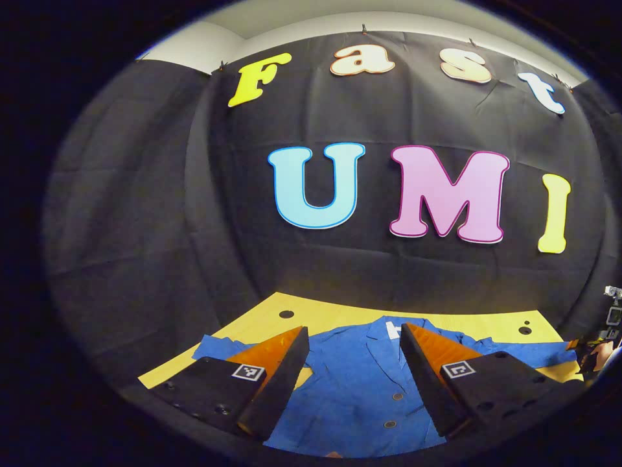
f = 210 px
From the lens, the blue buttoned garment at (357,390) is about 33 cm away.
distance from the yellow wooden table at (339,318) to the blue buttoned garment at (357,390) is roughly 34 cm
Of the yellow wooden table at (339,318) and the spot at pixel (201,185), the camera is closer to the yellow wooden table at (339,318).
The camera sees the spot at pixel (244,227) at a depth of 86 cm.
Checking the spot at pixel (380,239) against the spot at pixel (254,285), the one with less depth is the spot at pixel (380,239).
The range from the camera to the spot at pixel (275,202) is 75 cm.
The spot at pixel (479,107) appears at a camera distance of 35 cm.
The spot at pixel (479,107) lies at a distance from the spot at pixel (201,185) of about 114 cm.
